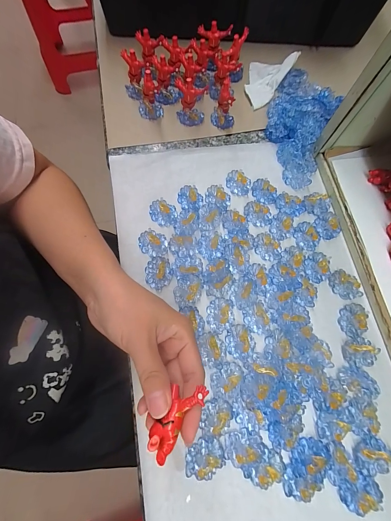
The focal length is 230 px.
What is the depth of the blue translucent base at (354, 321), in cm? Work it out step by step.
Endpoints: (353, 303), (353, 339)
True span ~ 4.0 cm
Span in pixels = 339 - 303 = 36 px
Distance from the camera = focal length * true span / span in pixels = 230 * 4.0 / 36 = 25.6 cm
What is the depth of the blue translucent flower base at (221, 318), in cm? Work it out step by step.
Endpoints: (220, 298), (220, 333)
True span ~ 3.9 cm
Span in pixels = 333 - 298 = 35 px
Distance from the camera = focal length * true span / span in pixels = 230 * 3.9 / 35 = 25.6 cm
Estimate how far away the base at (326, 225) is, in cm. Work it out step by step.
Endpoints: (321, 213), (333, 238)
True span ~ 3.4 cm
Span in pixels = sqrt((333 - 321)**2 + (238 - 213)**2) = 28 px
Distance from the camera = focal length * true span / span in pixels = 230 * 3.4 / 28 = 27.9 cm
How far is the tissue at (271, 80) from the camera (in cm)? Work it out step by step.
Endpoints: (295, 51), (256, 110)
True span ~ 10.5 cm
Span in pixels = sqrt((295 - 256)**2 + (110 - 51)**2) = 71 px
Distance from the camera = focal length * true span / span in pixels = 230 * 10.5 / 71 = 34.0 cm
